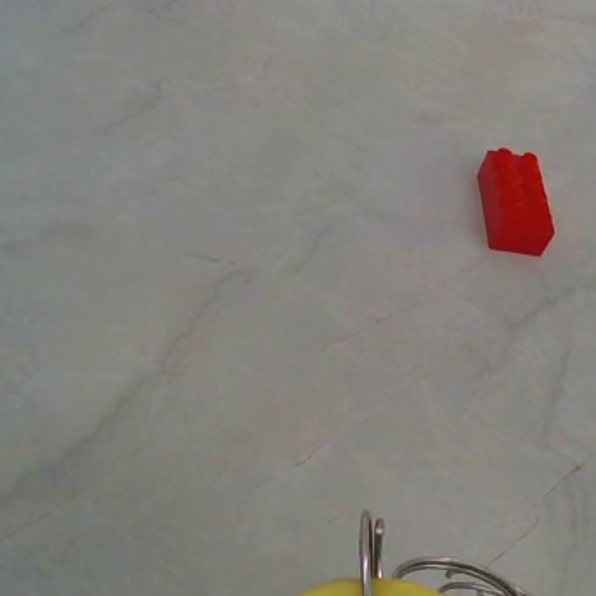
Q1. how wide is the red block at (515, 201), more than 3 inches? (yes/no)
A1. no

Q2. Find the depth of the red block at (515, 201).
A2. 37.9 centimetres

